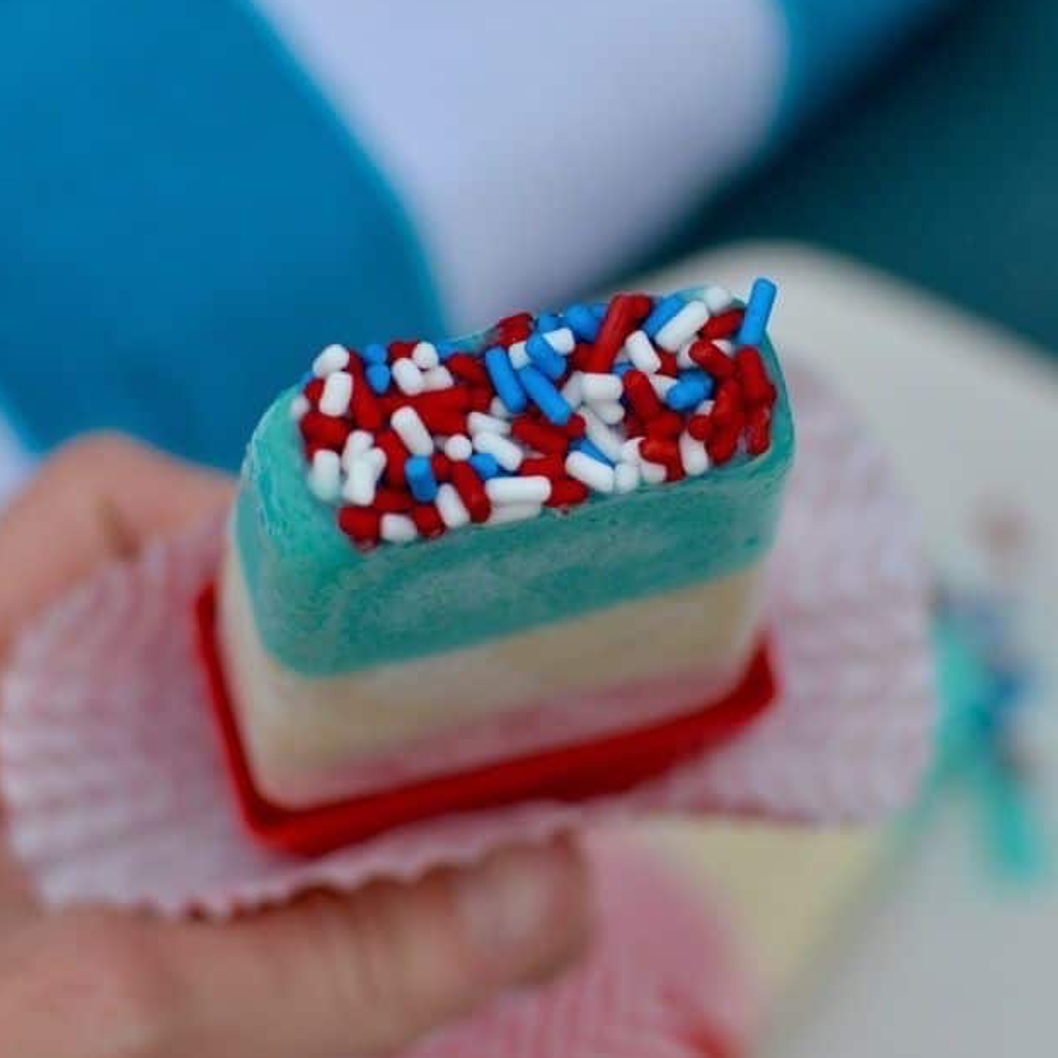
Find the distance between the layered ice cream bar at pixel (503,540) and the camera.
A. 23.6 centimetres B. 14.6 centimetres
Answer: A
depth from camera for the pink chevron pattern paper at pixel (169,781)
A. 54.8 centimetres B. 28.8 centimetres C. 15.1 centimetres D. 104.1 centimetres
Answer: B
